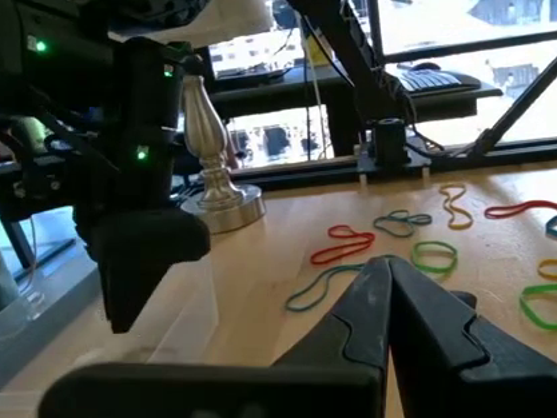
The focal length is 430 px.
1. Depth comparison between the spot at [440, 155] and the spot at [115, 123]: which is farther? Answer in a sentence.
Of the spot at [440, 155] and the spot at [115, 123], the more remote from the camera is the spot at [440, 155].
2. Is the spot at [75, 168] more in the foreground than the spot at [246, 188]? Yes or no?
Yes.
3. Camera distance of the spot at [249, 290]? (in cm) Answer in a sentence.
The range from the camera to the spot at [249, 290] is 47.6 cm.
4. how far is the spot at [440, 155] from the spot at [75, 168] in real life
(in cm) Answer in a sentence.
The estimated distance from the spot at [440, 155] to the spot at [75, 168] is 58.4 cm.
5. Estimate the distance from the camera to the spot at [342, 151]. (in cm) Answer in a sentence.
The distance between the lens and the spot at [342, 151] is 113.4 cm.
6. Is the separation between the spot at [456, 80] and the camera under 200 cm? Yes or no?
Yes.
